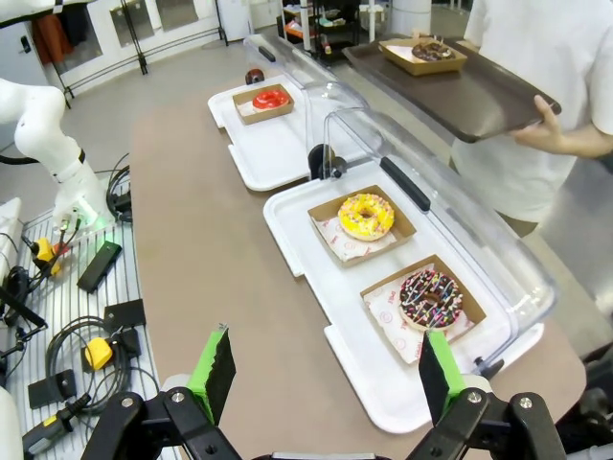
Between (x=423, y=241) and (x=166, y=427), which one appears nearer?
(x=166, y=427)

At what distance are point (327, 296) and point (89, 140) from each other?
2.745m

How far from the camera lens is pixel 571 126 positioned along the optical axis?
478 millimetres

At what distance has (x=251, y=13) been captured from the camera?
318.7 cm

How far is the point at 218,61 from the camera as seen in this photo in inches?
116.43

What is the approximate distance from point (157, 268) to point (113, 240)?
1.158ft

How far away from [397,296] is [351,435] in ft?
0.696

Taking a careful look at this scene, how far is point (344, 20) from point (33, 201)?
2.956m

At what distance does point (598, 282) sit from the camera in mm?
1387

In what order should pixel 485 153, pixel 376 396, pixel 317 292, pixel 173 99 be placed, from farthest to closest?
pixel 173 99 > pixel 485 153 > pixel 317 292 > pixel 376 396

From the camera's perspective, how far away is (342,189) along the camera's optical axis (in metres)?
0.644

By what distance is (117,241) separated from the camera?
817 mm

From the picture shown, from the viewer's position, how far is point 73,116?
2726 millimetres

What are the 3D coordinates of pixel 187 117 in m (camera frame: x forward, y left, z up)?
(0.886, 0.346, 0.334)

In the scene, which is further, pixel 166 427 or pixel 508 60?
pixel 508 60

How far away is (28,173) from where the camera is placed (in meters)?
2.306

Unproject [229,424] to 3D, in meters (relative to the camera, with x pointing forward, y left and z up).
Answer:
(0.413, 0.110, -0.250)

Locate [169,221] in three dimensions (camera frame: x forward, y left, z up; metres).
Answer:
(0.649, 0.282, 0.031)

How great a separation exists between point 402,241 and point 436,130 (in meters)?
1.851

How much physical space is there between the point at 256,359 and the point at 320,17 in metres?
2.927

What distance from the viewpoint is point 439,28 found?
10.456ft

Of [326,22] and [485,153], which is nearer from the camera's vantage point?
[485,153]

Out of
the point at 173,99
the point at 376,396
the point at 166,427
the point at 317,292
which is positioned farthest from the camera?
the point at 173,99
